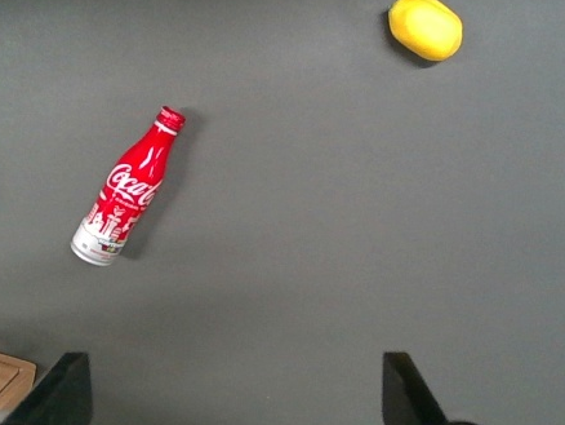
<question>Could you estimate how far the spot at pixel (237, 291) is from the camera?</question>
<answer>60.5cm</answer>
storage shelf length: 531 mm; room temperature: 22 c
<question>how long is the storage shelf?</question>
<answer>the storage shelf is 531 mm long.</answer>
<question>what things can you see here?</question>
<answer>there's a red coca-cola bottle, a yellow lemon, part of a brown wooden-looking item in the corner, and two dark gripper fingers.</answer>
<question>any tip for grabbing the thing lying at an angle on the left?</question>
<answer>grip across its middle, gently</answer>
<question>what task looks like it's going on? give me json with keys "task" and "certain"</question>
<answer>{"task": "probably getting ready to pick something up", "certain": false}</answer>
